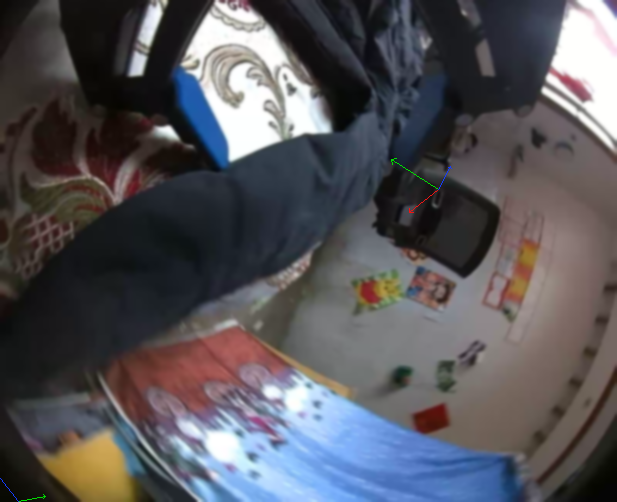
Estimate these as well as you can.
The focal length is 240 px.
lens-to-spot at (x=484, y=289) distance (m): 1.51
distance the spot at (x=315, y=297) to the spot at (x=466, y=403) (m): 1.73
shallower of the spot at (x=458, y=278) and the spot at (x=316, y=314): spot at (x=458, y=278)
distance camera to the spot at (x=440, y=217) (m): 1.03
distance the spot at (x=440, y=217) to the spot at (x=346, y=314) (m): 1.14
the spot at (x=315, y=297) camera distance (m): 1.92
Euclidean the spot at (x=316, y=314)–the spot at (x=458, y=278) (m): 1.20
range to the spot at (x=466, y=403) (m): 1.34
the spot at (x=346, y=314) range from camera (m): 1.83
